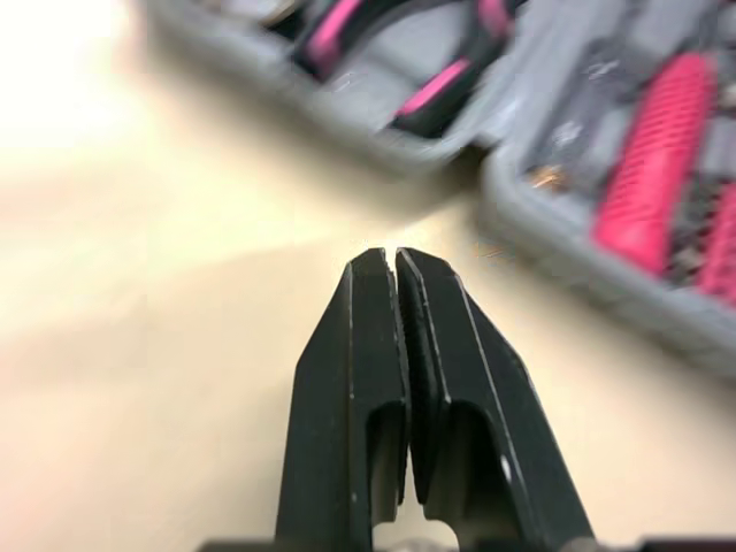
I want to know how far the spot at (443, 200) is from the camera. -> approximately 13.3 cm
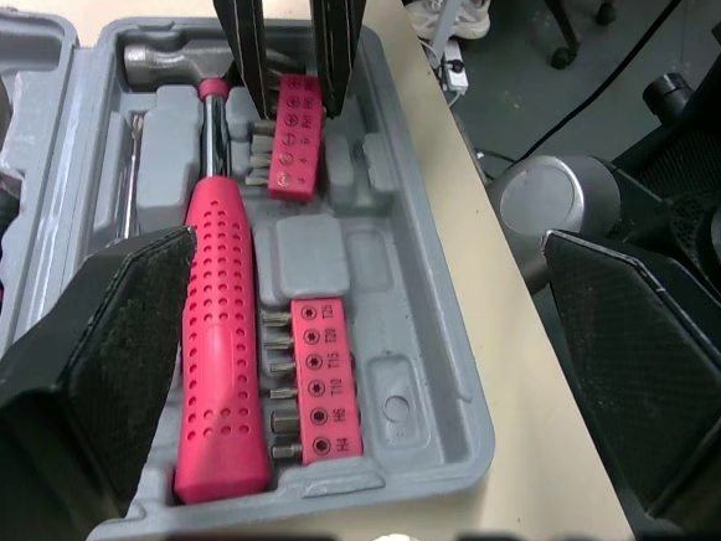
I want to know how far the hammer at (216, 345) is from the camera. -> approximately 12.3 cm
